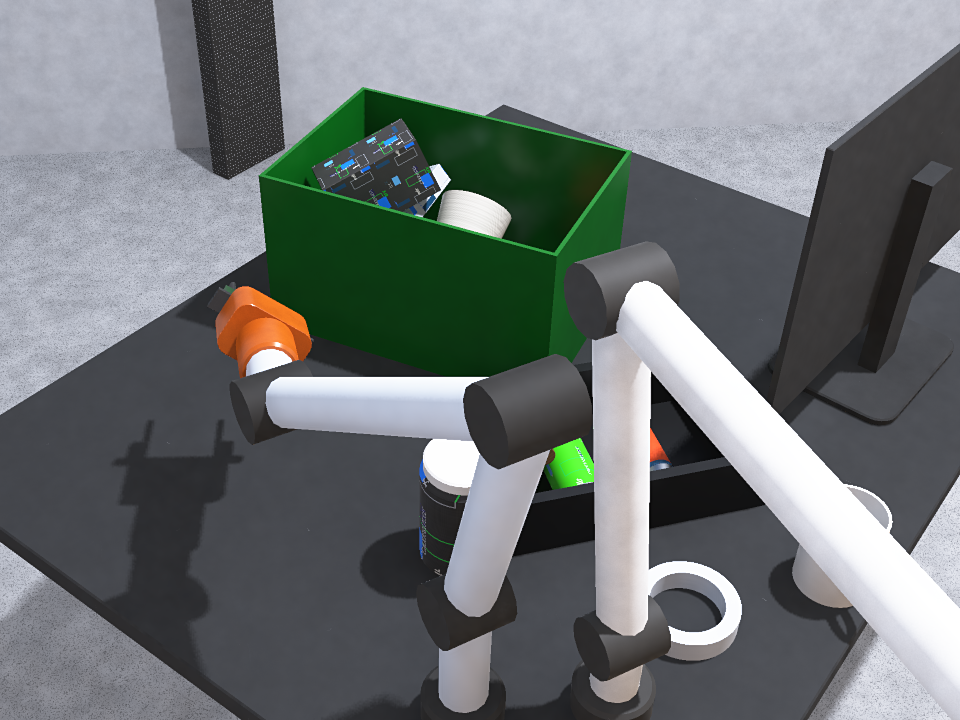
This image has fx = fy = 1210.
Is the distance from the camera to point 743,693 greater than the distance to point 262,194? (yes/no)

No.

Need to know the nearer one: point 309,152 or point 607,445.

point 607,445

Under 0.7 m from the camera, the monitor at 875,255? (yes/no)

No.

checking depth order, the box at 380,170 or point 655,15 nearer the camera?

box at 380,170

Find the depth of point 43,587. [meters] Roughly is fine. Leave out the unit.

2.2

